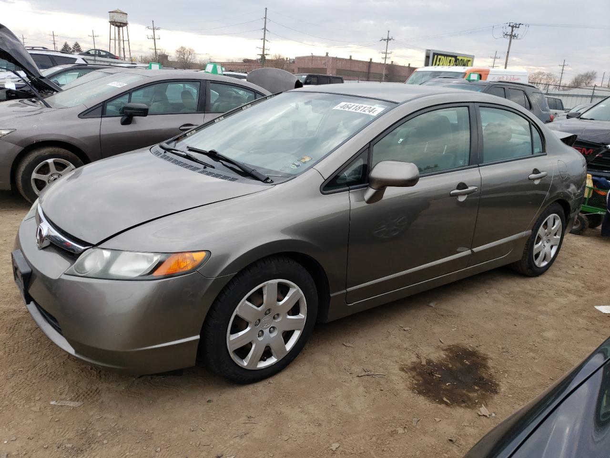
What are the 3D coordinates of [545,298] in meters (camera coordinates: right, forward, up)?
(2.03, 4.05, -0.59)

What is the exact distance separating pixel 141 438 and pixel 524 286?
339 centimetres

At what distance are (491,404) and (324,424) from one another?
3.19 ft

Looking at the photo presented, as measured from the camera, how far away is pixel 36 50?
1439 centimetres

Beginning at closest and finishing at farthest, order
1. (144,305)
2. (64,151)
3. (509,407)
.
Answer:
(144,305) < (509,407) < (64,151)

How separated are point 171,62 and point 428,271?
80200 mm

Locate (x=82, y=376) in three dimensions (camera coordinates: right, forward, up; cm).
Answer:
(-121, 262, -80)

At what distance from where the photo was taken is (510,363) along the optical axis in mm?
3088

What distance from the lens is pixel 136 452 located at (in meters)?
2.16

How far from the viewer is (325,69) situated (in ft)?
239

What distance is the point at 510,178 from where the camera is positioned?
3.64m

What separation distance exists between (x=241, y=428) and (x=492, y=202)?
2368 mm

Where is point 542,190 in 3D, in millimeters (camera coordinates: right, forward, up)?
(1930, 3918, 316)

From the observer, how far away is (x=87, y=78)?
20.7 ft

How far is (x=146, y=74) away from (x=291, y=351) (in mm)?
4407

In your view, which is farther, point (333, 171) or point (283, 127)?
point (283, 127)

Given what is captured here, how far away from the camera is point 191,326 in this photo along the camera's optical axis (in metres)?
2.29

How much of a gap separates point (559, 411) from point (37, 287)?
2.28 meters

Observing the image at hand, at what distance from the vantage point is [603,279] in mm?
4598

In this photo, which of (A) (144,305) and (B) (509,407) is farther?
(B) (509,407)

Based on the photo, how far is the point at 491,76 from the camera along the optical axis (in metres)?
16.0

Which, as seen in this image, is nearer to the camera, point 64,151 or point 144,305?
point 144,305

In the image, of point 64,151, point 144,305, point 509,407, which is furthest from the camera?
point 64,151
